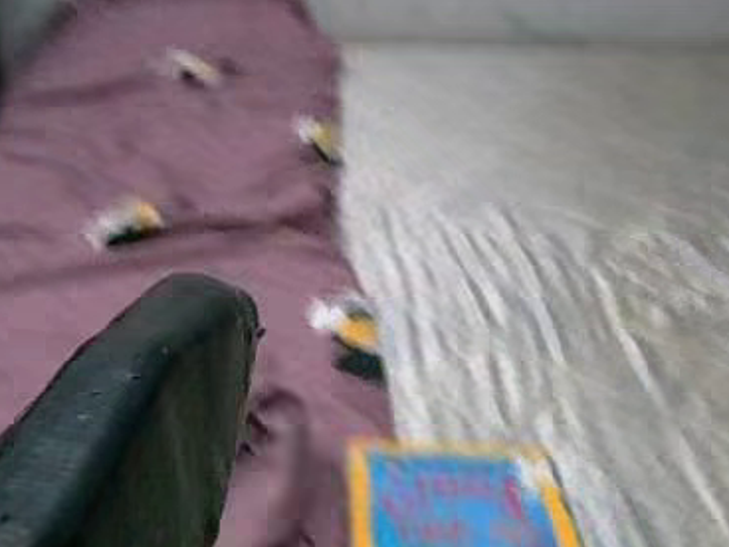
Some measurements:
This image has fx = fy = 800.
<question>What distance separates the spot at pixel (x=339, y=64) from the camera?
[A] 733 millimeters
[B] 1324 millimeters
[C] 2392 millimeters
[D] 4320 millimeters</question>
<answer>[B] 1324 millimeters</answer>
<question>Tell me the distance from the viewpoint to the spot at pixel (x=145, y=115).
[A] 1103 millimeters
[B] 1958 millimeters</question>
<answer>[A] 1103 millimeters</answer>
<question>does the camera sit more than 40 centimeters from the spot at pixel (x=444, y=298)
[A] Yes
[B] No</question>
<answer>[A] Yes</answer>
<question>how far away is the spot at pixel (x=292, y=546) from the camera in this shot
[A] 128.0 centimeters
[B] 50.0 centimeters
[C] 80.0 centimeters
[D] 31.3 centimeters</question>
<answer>[B] 50.0 centimeters</answer>
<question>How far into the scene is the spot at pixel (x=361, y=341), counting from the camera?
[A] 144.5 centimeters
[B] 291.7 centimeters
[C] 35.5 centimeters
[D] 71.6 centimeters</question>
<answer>[D] 71.6 centimeters</answer>
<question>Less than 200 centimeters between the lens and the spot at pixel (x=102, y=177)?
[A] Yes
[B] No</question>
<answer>[A] Yes</answer>
